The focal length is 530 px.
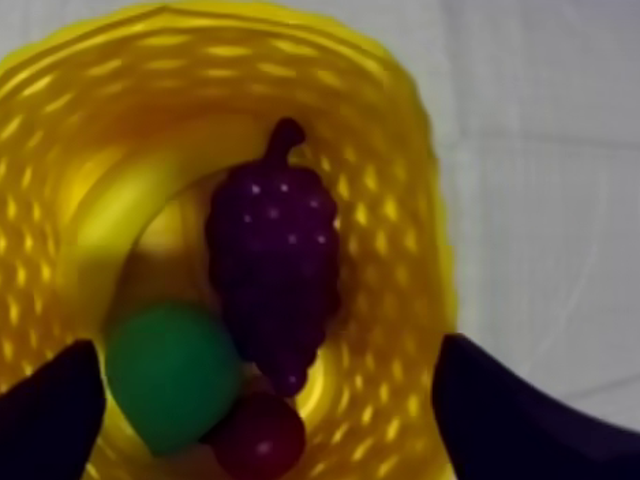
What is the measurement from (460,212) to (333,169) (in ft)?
0.306

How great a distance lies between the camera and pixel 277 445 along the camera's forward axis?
23.0 centimetres

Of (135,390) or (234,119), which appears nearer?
(135,390)

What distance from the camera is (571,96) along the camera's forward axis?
319 mm

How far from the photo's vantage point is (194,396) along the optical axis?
206 millimetres

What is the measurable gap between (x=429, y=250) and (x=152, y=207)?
0.122 meters

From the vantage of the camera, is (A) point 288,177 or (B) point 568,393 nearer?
(A) point 288,177

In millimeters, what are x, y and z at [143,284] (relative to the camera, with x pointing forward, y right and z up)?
(254, -87, -22)

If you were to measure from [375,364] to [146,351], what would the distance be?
102 millimetres

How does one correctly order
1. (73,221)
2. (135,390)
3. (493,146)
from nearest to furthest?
(135,390), (73,221), (493,146)

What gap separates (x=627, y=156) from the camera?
1.091ft

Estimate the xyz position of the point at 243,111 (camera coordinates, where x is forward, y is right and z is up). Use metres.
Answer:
(0.232, -0.034, 0.058)

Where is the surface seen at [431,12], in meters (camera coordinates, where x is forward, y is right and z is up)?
(0.294, 0.069, 0.137)

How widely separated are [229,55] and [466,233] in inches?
6.85

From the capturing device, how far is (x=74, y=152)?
215 mm

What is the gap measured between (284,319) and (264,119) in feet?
0.298

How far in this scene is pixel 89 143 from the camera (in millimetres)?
217

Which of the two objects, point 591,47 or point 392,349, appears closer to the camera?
point 392,349

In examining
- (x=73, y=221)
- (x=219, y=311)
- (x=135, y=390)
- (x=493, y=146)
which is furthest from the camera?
(x=493, y=146)

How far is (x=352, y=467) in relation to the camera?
0.221 metres

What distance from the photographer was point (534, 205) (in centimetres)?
31.1

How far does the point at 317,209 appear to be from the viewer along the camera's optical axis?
229 mm

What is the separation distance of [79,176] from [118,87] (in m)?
0.056
